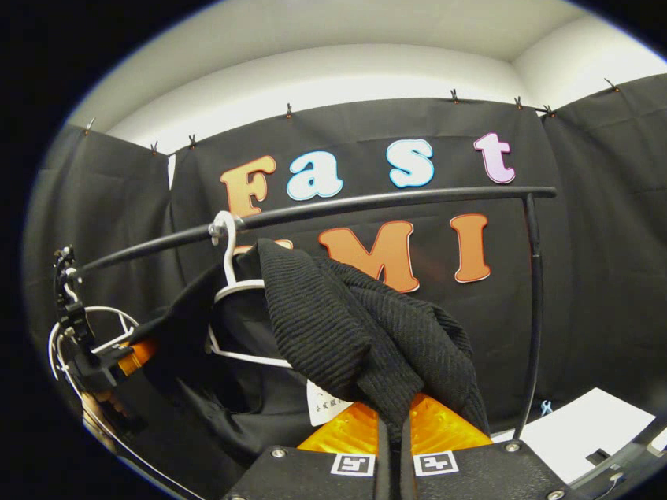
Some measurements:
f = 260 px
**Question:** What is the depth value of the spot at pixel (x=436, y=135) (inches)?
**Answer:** 40.3 inches

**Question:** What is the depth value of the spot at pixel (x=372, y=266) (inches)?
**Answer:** 39.8 inches

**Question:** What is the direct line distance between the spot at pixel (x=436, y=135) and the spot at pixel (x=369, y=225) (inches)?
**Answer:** 24.1 inches

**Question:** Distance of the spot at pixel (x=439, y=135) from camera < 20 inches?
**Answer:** nope

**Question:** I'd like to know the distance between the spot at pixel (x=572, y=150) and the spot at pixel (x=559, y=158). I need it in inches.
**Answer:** 4.5 inches

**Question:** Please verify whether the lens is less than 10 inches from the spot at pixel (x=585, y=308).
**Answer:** nope

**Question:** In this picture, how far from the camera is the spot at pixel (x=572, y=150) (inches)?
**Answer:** 33.4 inches

